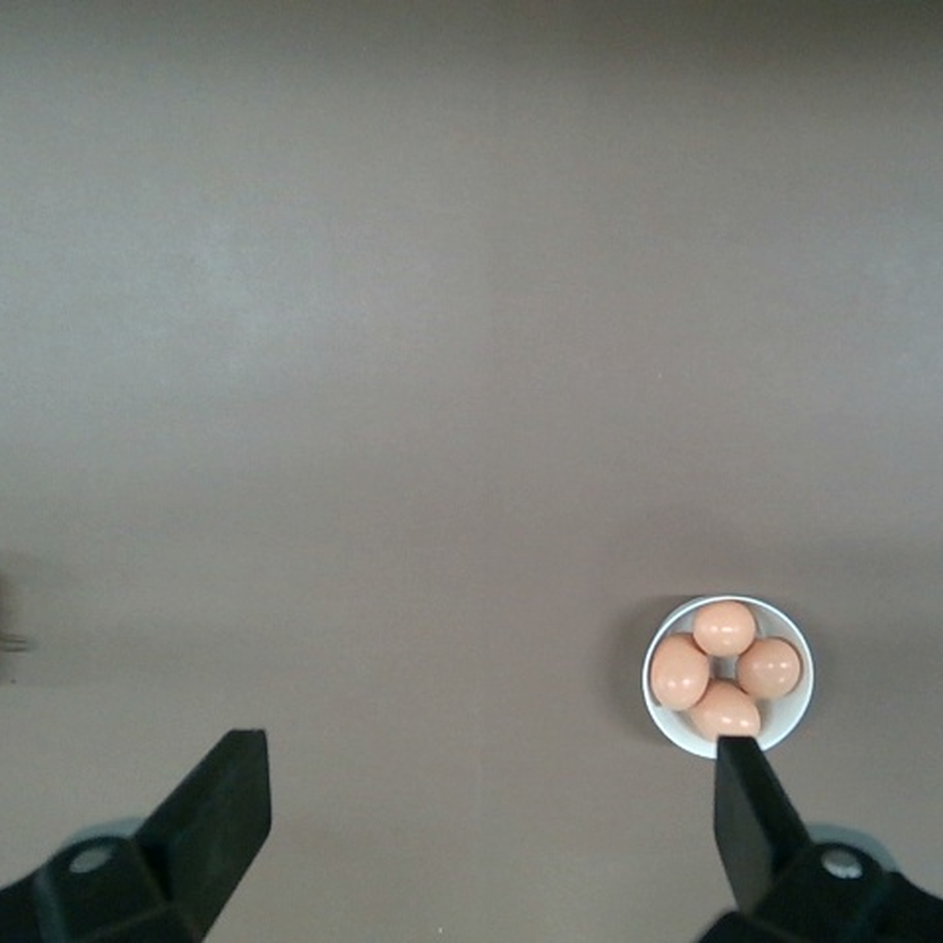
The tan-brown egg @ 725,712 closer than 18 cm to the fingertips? No
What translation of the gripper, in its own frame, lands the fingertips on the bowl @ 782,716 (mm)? You'd move 181 mm to the right, 155 mm down and 358 mm forward.
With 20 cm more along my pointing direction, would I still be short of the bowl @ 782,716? Yes
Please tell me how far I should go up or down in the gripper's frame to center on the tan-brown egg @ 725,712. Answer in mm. It's 146 mm down in the gripper's frame.
